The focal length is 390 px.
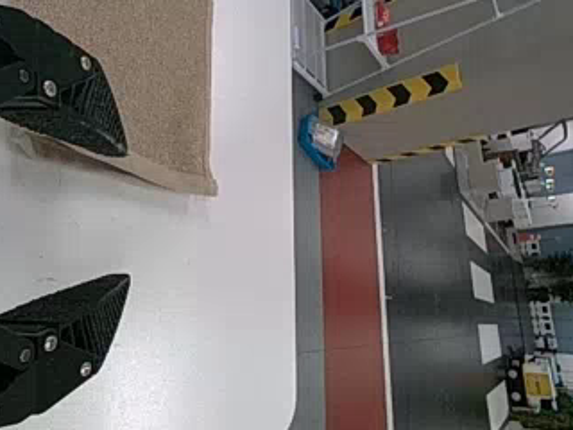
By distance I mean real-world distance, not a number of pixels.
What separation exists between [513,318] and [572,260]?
15.337 feet

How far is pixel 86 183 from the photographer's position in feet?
0.83

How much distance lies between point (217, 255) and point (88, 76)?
22.0 centimetres

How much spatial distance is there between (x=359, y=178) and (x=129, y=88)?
2768 mm

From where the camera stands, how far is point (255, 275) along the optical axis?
0.39 meters

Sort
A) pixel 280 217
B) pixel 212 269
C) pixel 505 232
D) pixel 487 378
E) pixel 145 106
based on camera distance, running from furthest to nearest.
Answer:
pixel 505 232
pixel 487 378
pixel 280 217
pixel 212 269
pixel 145 106

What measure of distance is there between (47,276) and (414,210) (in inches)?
162.55

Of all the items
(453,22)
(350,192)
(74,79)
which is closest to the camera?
(74,79)

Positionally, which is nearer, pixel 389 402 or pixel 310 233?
pixel 310 233

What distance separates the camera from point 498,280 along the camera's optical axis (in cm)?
833.0

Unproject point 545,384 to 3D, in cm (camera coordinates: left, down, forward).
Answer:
(-450.5, 295.7, 697.9)

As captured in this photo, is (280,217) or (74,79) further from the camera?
(280,217)

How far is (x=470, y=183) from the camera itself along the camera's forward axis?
6.37 metres

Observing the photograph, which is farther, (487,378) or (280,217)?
(487,378)

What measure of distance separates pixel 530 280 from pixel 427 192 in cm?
1042.7

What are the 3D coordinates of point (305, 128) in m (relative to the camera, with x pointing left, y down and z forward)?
(-0.100, -0.481, 2.158)

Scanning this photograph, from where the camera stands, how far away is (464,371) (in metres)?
4.76

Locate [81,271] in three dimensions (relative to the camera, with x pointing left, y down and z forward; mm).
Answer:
(132, 36, 243)

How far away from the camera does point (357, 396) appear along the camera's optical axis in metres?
2.46

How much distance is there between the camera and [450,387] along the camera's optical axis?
4172 mm

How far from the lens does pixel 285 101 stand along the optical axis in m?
0.49

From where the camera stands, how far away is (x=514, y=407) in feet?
23.39

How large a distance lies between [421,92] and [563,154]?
11.28m
